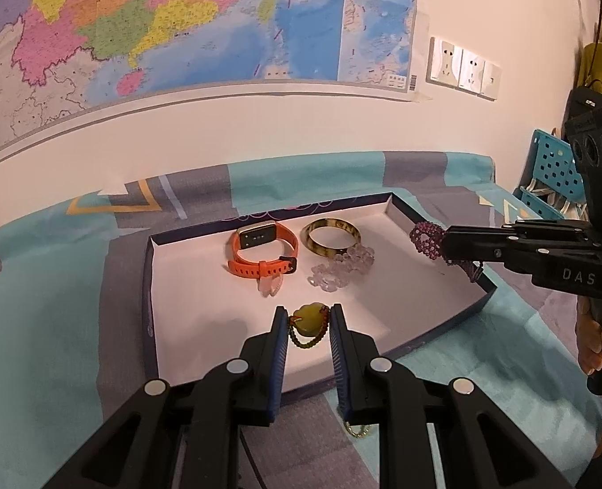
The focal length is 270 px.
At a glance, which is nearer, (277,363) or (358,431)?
(277,363)

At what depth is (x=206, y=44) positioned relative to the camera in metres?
0.249

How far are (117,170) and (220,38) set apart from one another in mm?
214

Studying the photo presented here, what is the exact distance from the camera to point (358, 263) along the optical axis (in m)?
0.267

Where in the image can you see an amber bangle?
(331, 236)

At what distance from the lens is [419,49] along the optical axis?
1.110ft

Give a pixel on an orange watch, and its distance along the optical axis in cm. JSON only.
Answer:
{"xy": [263, 253], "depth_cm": 28.0}

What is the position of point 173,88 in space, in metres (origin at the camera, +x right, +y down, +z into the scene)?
(-0.156, -0.190, 0.267)

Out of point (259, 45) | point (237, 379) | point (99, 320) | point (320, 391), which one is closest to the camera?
point (237, 379)

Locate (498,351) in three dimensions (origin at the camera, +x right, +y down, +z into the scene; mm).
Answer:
(183, 100, 190)

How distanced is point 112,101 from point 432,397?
1.284ft

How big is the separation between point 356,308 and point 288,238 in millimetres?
102

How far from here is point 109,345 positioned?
17.9cm

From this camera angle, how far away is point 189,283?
9.47 inches

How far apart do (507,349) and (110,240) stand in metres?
0.472

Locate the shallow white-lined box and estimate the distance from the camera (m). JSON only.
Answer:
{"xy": [180, 295], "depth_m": 0.229}

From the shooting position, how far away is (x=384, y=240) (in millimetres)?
311

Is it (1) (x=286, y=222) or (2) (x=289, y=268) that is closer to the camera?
(2) (x=289, y=268)

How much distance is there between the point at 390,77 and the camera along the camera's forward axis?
359mm

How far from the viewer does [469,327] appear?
0.215m
